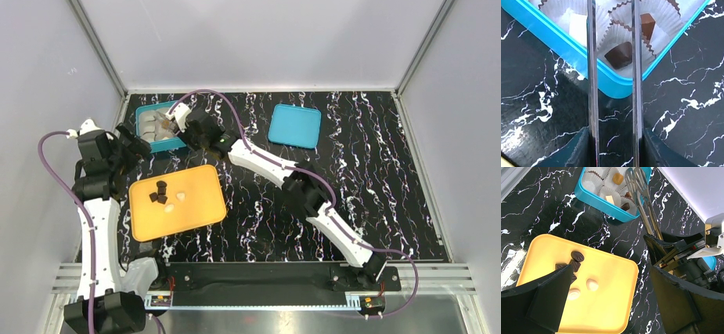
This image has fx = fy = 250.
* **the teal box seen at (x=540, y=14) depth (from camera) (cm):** 22.0
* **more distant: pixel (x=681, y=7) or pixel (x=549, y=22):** pixel (x=681, y=7)
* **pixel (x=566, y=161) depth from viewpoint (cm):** 9.2
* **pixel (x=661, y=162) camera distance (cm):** 8.8
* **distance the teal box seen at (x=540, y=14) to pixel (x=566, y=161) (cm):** 16.2
